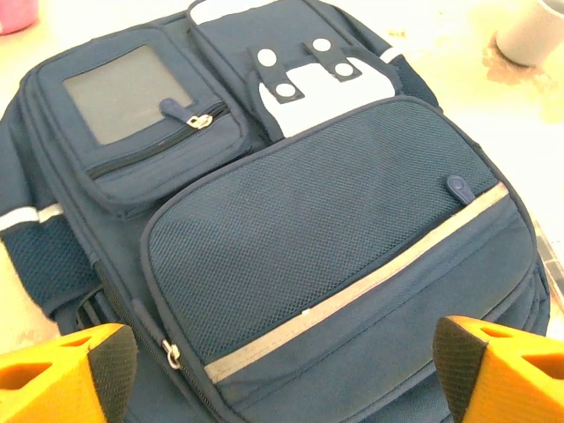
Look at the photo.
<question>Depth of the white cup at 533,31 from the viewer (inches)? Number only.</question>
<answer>17.1</answer>
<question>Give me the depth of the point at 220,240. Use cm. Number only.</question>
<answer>20.0</answer>
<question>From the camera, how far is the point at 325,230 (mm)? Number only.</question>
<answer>211</answer>
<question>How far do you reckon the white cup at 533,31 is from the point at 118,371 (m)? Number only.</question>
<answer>0.571</answer>
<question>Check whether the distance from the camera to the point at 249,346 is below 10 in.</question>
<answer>yes</answer>
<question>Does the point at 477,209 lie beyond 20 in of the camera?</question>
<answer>no</answer>
